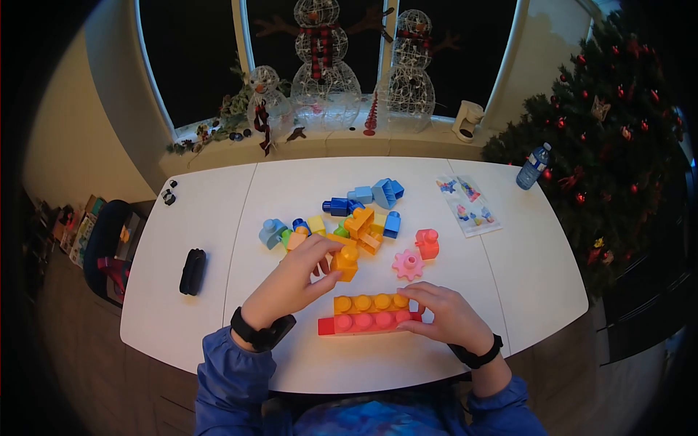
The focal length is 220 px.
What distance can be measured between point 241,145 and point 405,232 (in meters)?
1.197

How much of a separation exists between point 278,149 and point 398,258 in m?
1.099

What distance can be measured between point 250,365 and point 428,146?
1429mm

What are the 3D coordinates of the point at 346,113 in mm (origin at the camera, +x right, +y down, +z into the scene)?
(-79, -646, 1220)

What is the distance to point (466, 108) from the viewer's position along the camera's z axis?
3.920ft

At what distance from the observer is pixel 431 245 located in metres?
0.443

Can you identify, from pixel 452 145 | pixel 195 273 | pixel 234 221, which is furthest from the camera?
pixel 452 145

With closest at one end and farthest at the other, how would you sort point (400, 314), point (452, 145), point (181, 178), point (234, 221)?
point (400, 314), point (234, 221), point (181, 178), point (452, 145)

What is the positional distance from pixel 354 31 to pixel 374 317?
130.0 cm

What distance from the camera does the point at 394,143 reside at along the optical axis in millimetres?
1312

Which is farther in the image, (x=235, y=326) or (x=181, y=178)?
(x=181, y=178)

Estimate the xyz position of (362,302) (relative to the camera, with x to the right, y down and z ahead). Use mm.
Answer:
(4, 128, 343)

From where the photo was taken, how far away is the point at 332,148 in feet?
4.251

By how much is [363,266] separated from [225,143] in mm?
1288

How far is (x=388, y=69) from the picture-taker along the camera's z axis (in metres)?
1.105

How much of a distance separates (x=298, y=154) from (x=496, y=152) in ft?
3.710

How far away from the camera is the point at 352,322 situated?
0.323 metres

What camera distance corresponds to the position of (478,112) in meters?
1.208

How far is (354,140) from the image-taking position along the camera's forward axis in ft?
4.256

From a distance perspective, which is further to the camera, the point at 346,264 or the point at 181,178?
the point at 181,178

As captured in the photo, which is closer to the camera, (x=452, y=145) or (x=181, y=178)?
(x=181, y=178)

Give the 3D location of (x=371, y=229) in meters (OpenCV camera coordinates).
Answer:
(0.025, 0.016, 0.481)

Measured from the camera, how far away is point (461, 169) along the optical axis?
2.079 feet
